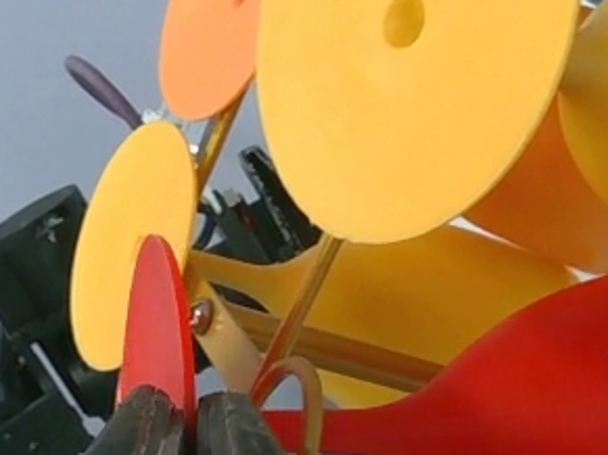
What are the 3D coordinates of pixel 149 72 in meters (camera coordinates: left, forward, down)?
(0.119, 0.688, -0.118)

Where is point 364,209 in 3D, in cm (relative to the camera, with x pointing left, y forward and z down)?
(-1.0, 15.4, -0.3)

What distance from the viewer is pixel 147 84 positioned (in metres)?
0.690

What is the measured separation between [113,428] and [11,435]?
34.6cm

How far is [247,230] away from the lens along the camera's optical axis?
450 mm

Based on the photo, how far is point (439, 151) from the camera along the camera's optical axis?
0.476ft

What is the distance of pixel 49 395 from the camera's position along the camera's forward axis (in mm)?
435

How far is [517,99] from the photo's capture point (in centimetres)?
13.6

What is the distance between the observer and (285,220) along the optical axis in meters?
0.428

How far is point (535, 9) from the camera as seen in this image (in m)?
0.137

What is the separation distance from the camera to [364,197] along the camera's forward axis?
0.155 m

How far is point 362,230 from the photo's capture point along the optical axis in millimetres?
153

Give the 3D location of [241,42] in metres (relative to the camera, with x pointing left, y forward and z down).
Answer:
(0.017, 0.236, -0.047)

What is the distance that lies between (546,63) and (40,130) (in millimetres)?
590
